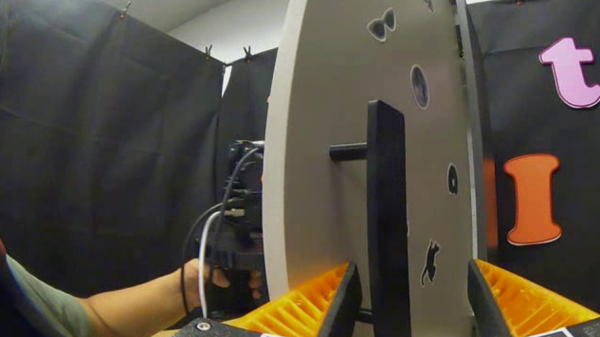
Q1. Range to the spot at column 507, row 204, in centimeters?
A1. Approximately 70.1 cm.

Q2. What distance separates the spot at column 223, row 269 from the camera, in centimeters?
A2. It's 36.1 cm away.

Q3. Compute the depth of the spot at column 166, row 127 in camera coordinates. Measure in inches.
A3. Approximately 49.8 in.

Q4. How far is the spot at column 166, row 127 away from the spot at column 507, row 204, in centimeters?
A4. approx 133.6 cm

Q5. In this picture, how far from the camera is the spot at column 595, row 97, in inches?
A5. I'd say 21.7 in.

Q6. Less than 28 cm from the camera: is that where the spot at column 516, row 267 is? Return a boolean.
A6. False

